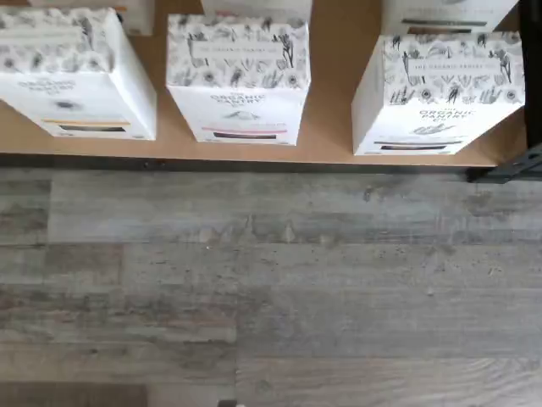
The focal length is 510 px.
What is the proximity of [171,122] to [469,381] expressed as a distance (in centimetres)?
48.9

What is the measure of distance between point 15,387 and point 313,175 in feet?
1.516

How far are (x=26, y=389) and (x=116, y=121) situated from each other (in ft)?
1.167

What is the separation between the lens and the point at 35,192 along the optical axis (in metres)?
0.670

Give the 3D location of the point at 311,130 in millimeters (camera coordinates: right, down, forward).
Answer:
(40, -100, 619)

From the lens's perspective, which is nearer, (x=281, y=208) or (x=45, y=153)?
(x=45, y=153)

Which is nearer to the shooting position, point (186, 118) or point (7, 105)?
point (186, 118)

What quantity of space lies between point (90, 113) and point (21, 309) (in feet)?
0.948

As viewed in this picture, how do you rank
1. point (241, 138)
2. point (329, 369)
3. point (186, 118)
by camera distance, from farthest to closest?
point (329, 369), point (241, 138), point (186, 118)

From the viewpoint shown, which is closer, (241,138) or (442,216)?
(241,138)

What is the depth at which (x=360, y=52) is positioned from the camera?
63.1 cm

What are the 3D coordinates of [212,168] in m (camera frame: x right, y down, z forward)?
(-0.087, -0.059, 0.681)

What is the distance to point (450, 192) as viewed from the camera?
68.3 centimetres

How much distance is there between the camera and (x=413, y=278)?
2.177 feet

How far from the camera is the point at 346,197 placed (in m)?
0.680

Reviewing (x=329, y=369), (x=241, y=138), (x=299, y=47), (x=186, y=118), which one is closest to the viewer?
(x=299, y=47)

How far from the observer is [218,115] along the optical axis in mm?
503

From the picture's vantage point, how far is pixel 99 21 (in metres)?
0.434

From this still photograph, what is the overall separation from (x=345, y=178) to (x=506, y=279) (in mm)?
245

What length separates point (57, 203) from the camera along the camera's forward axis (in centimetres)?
66.9

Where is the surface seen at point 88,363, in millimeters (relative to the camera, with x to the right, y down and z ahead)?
(-237, 187, 641)

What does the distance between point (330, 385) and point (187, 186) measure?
0.314 meters

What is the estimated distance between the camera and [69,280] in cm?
65.5
